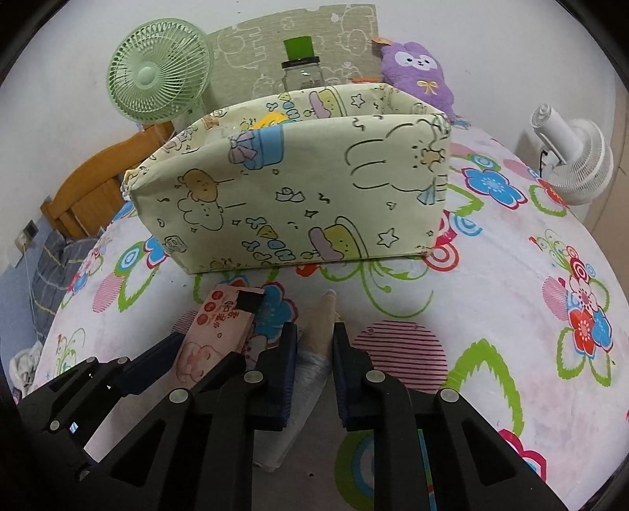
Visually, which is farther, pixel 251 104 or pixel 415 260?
pixel 251 104

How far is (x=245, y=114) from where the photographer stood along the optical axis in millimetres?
207

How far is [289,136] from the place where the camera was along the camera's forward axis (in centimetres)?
9.5

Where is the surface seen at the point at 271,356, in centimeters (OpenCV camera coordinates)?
(-1.6, 3.4, 9.0)

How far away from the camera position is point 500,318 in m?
0.11

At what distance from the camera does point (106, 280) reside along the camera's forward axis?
0.21m

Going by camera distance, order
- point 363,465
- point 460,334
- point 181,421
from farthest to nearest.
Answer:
point 460,334, point 363,465, point 181,421

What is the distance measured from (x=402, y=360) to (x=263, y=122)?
18.1 centimetres

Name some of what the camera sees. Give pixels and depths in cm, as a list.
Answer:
- bin (299, 204): 12.5 cm
- pack (214, 334): 13.5 cm
- beige-and-white rolled cloth (320, 315): 11.5 cm

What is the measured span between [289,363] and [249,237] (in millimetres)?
87

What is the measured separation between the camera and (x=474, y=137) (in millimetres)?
296

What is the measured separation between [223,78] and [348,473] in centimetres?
68.6

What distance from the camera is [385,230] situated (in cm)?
13.6

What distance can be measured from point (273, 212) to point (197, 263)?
7.9 cm

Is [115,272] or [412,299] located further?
[115,272]

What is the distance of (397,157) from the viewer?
3.93 inches

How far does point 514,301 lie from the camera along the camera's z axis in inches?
4.64

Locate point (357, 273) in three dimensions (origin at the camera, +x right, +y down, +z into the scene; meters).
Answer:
(0.029, 0.003, 0.157)
